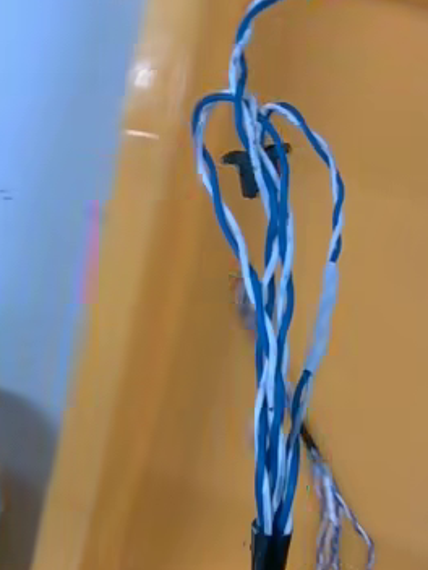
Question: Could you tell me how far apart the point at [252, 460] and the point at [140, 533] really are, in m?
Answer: That's roughly 0.063 meters.

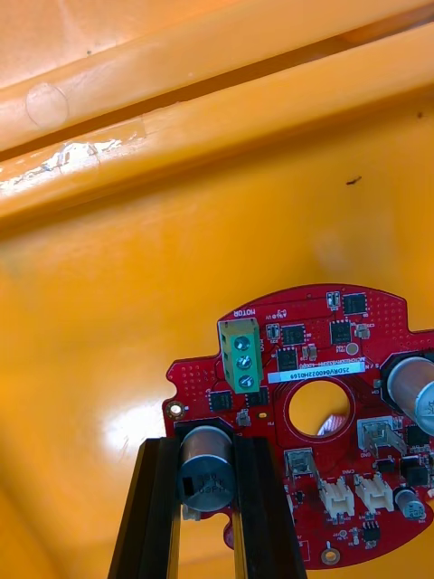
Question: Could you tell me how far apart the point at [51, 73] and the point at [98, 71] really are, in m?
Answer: That's roughly 0.014 meters.

